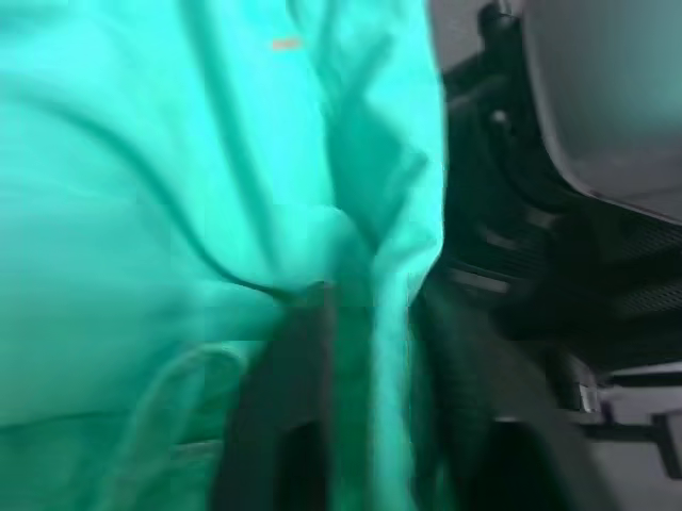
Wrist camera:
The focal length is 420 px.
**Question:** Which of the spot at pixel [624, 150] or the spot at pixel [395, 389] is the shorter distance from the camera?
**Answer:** spot at pixel [395, 389]

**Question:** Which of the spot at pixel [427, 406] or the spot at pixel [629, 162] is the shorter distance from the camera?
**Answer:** spot at pixel [427, 406]

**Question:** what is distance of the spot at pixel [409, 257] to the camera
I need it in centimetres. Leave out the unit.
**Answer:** 8.6

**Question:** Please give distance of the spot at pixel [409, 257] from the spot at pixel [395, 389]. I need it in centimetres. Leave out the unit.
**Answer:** 2.6

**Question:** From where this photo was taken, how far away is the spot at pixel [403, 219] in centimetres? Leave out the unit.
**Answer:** 9.0

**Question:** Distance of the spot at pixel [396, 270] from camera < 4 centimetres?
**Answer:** no

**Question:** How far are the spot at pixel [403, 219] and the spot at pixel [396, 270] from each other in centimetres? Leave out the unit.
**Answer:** 1.2

